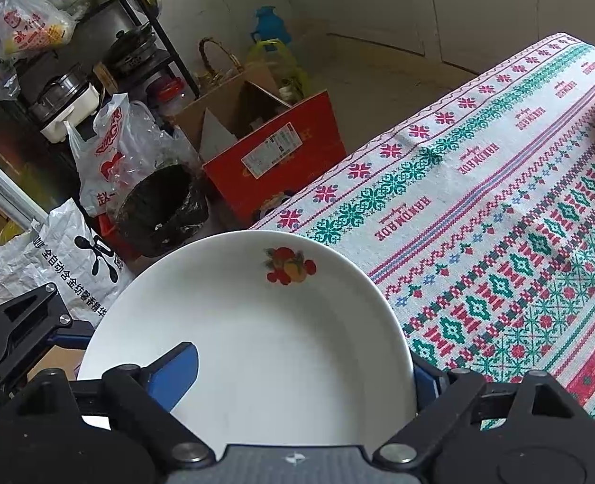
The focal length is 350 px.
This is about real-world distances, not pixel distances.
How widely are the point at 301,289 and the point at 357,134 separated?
1.088 meters

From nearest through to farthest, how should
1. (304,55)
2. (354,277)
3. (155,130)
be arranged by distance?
1. (354,277)
2. (155,130)
3. (304,55)

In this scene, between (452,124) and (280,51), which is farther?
(280,51)

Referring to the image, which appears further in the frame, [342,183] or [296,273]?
[342,183]

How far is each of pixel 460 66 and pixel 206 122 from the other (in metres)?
0.869

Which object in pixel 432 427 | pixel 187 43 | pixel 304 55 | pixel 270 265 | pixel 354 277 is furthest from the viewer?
pixel 304 55

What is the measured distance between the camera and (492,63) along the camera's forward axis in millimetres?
907

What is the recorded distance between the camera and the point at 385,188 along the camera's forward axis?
0.220 m

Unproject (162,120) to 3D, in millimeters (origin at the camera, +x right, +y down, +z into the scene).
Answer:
(-532, -488, 1277)

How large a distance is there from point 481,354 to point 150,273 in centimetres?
17.1

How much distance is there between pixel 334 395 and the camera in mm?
133

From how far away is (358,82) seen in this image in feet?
4.406

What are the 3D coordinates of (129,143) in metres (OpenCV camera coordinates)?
(-0.518, -0.313, 0.981)

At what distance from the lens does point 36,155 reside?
1.066 m

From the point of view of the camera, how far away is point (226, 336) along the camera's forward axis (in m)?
0.165

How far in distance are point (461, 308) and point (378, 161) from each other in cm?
11.7

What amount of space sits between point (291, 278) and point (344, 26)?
157.5 centimetres

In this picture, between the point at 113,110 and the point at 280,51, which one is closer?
the point at 113,110

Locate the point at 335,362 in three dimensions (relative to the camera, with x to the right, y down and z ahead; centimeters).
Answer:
(1.6, 5.0, 14.0)

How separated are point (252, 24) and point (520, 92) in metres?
1.589

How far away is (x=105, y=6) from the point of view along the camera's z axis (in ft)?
2.764

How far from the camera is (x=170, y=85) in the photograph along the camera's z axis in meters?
1.229

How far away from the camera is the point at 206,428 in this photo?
14.0 cm
